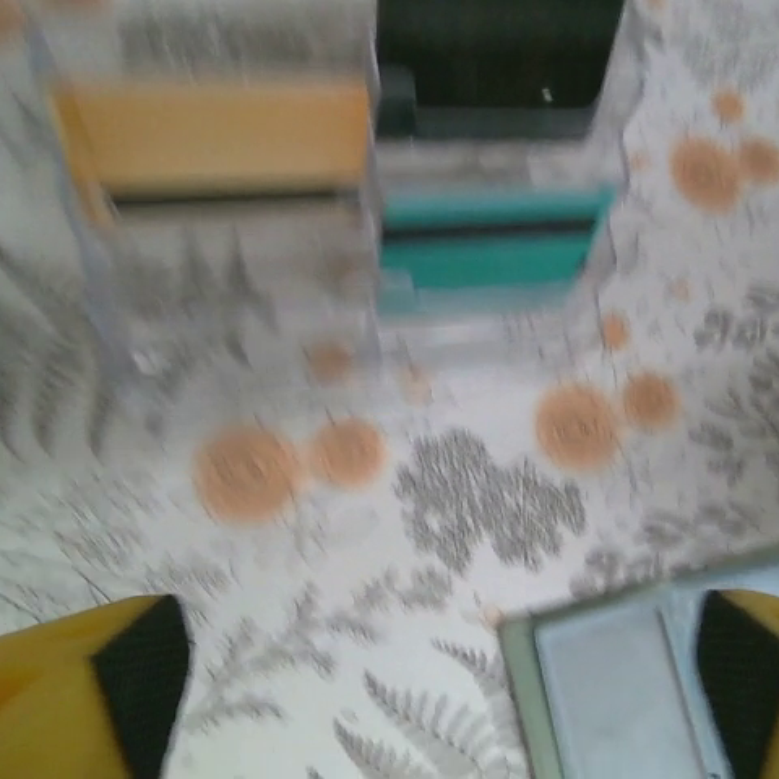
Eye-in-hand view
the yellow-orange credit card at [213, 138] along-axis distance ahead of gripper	15 centimeters
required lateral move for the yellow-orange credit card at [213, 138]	Left
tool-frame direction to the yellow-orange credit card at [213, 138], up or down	Up
